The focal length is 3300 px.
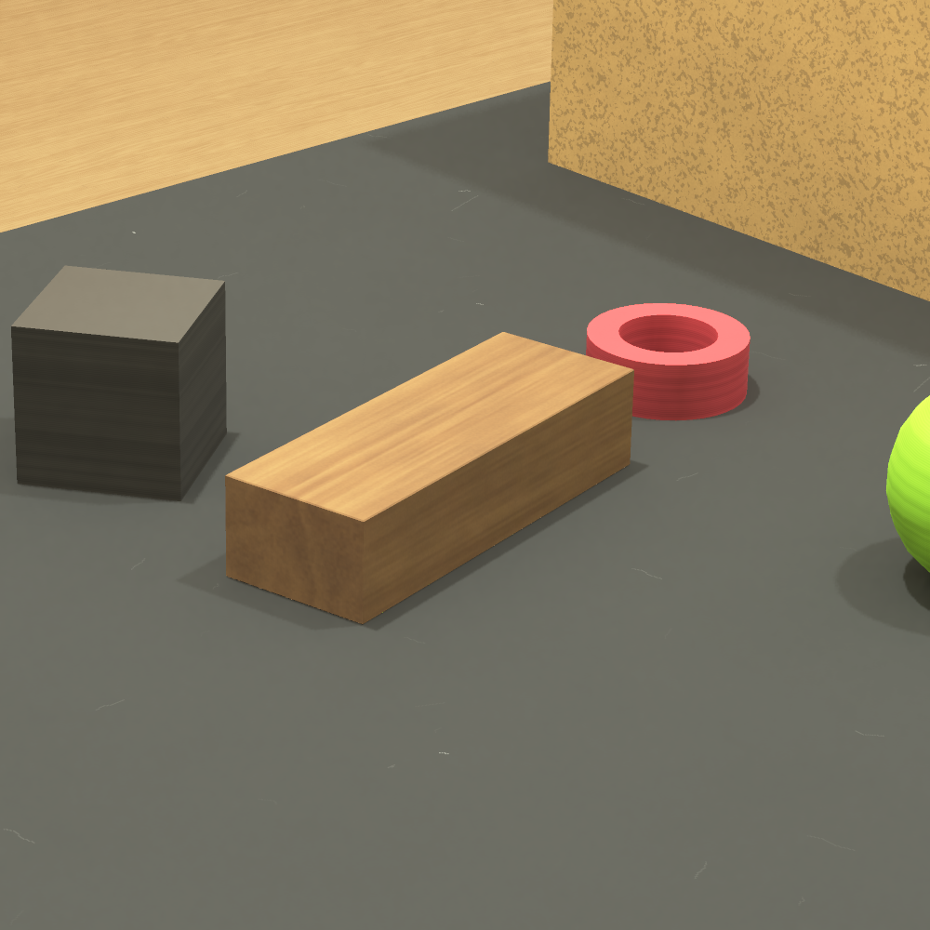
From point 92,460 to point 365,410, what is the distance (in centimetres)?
8.4

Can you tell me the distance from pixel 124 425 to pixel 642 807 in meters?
0.23

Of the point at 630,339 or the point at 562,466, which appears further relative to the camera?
the point at 630,339

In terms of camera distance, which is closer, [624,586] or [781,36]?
[624,586]

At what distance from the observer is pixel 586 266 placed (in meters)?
1.16

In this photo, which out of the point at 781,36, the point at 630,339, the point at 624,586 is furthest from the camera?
the point at 781,36

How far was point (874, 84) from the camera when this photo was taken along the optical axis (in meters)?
1.13

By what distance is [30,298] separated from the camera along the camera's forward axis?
3.690ft

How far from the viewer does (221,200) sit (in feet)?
3.99

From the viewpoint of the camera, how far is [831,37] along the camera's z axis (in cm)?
113.9

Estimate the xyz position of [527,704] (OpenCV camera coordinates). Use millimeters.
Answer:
(17, 63, 870)

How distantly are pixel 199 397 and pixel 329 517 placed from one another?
101 millimetres

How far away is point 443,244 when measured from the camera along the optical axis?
3.872ft

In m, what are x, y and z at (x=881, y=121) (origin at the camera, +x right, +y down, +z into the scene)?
(0.143, -0.118, 1.133)

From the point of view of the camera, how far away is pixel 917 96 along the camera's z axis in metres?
1.12

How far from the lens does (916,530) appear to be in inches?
36.02

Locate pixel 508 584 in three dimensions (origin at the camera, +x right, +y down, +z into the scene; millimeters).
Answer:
(12, 34, 934)

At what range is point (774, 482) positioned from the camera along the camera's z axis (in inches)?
39.39

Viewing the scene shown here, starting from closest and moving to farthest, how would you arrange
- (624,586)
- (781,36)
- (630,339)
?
(624,586) → (630,339) → (781,36)

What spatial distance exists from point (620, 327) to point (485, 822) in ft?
0.93

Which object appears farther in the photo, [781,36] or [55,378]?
[781,36]

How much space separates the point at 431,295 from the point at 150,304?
0.17 meters

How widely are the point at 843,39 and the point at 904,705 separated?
33.6 centimetres
